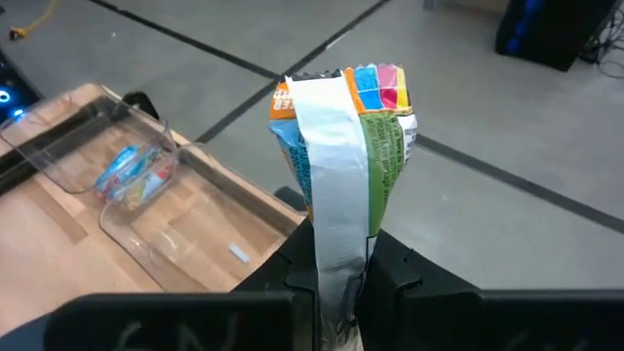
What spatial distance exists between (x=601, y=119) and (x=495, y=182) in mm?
849

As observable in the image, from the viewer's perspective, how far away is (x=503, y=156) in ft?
5.419

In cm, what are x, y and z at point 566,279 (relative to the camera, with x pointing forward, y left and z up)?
(124.7, -102.4, -42.6)

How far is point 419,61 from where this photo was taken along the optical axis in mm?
2203

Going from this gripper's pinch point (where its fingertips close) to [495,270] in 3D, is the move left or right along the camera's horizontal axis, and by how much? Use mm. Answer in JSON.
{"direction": "right", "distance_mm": 749}

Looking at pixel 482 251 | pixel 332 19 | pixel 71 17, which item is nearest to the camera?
pixel 482 251

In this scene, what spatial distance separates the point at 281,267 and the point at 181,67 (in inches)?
99.02

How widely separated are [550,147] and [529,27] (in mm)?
889

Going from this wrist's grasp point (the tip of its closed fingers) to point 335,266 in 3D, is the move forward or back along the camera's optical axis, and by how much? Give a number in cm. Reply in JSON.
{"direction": "back", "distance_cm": 3.2}

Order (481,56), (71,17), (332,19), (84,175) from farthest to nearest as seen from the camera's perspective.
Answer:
1. (71,17)
2. (332,19)
3. (481,56)
4. (84,175)

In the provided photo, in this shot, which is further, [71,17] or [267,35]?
[71,17]

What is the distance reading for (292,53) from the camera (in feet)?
7.657

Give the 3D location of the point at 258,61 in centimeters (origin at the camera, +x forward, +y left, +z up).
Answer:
(227.9, 36.4, 79.3)

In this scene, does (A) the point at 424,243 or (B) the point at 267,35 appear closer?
(A) the point at 424,243

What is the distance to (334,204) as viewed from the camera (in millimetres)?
74

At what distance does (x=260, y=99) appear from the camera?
200.0cm

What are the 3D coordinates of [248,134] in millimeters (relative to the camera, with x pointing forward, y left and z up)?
(1815, 350, 218)

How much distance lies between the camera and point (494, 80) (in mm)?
2038

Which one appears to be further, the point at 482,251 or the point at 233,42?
the point at 233,42

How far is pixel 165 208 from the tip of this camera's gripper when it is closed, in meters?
0.481

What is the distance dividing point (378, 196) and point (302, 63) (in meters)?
2.305

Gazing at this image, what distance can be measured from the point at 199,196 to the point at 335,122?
497 mm

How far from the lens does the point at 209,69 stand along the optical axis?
2251 mm

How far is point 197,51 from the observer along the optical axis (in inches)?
95.00

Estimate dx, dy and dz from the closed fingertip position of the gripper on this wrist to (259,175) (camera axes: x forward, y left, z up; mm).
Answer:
(1518, 265, 5)

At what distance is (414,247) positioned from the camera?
1.363m

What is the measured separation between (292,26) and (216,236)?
2.466 m
